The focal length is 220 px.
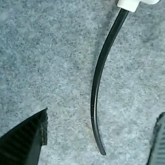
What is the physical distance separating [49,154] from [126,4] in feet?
0.531

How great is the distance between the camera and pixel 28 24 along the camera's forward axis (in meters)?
0.198

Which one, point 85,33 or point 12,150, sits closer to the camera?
point 12,150

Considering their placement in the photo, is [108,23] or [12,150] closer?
[12,150]

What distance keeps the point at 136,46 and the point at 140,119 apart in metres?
0.072

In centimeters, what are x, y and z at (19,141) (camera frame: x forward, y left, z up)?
(10.4, 3.0, -2.8)

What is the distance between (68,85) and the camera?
0.707 ft

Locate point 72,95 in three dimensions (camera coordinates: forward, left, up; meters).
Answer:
(0.218, 0.010, -0.013)

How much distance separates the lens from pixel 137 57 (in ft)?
0.695

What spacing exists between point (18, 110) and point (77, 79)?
0.068 meters

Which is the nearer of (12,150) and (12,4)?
(12,150)

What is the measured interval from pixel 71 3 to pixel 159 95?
11.8 cm

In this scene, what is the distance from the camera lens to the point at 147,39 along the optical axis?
0.207 meters

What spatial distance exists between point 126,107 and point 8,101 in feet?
0.384

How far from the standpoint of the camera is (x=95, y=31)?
20.3cm

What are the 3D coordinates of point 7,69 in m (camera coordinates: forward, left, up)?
(0.207, 0.071, 0.012)

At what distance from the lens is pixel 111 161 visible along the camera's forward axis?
0.786 ft

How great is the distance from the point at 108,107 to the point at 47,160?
3.42 inches

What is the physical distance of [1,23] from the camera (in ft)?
0.643

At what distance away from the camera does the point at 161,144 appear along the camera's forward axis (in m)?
0.101

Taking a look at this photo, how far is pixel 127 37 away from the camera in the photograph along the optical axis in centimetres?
20.7
